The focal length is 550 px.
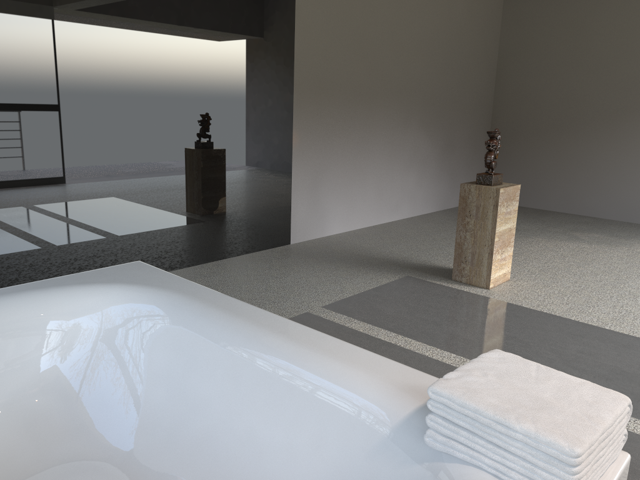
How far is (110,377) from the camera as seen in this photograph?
1980 millimetres

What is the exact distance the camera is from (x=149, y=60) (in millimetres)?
3555

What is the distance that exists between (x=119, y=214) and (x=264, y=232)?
1.30m

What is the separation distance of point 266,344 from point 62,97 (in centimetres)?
231

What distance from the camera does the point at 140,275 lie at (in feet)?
7.27

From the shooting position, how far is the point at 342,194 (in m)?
5.24

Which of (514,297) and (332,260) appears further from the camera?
(332,260)

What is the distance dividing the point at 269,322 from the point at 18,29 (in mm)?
2327

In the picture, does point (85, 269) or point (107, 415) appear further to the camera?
point (85, 269)

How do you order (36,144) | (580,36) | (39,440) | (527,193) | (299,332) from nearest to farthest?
(299,332) < (39,440) < (36,144) < (580,36) < (527,193)

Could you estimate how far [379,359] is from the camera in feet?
5.09

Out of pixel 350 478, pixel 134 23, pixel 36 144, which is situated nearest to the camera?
pixel 350 478

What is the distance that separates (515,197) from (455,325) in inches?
47.1

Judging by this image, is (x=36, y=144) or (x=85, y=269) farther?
(x=85, y=269)

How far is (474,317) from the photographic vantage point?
10.8 ft

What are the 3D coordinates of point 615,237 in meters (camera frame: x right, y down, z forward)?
(2.94, 0.03, 5.51)

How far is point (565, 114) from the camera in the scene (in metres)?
6.61

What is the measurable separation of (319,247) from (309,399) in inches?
129

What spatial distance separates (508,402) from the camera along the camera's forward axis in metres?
1.10

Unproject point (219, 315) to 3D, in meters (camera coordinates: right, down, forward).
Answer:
(-0.34, 0.27, 1.85)

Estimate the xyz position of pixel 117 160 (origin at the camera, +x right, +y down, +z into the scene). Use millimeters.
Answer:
(-1282, -470, 3515)

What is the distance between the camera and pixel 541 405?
1094 millimetres

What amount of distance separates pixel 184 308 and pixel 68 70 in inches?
78.5
